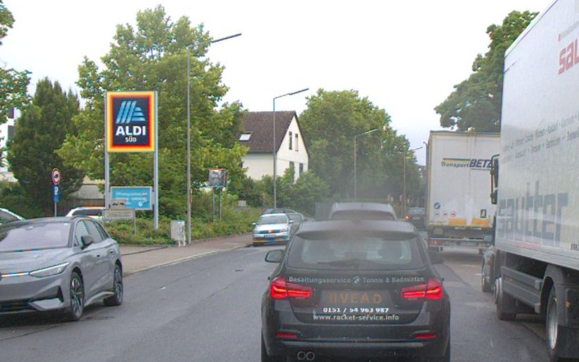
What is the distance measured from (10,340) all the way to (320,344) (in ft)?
18.3

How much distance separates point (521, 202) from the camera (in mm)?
13015

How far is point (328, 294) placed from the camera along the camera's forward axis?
9.05 meters

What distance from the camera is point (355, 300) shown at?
29.2ft

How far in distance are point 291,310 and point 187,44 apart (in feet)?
162

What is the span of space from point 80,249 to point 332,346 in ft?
27.1

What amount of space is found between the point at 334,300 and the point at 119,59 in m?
48.9

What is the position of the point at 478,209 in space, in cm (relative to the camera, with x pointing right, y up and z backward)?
(579, -83, -3207)

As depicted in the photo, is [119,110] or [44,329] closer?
[44,329]

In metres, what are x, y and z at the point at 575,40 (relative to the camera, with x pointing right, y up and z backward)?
(2.79, 1.31, -10.18)

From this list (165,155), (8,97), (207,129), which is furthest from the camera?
(207,129)

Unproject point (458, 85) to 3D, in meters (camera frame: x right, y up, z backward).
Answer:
(10.31, 5.55, -63.93)

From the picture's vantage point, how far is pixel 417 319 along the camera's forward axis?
29.7ft

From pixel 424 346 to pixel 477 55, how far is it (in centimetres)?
6047

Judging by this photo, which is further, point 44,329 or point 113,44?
point 113,44

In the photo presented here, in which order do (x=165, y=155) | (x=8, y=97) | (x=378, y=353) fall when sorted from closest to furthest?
(x=378, y=353) → (x=8, y=97) → (x=165, y=155)

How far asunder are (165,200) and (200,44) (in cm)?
996

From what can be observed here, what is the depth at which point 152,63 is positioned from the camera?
183ft

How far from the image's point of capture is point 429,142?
105 ft

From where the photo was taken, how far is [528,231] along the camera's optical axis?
40.7 ft

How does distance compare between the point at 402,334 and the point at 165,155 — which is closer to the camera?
the point at 402,334

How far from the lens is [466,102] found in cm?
6194

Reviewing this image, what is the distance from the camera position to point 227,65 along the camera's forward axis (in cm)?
5897
